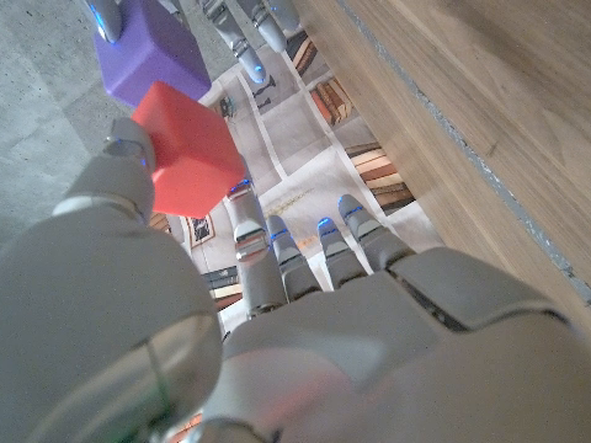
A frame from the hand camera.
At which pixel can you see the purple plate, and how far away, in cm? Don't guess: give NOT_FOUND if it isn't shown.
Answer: NOT_FOUND
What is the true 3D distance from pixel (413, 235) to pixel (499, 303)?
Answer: 50.7 cm
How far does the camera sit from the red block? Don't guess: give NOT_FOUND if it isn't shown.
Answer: 11.4 cm
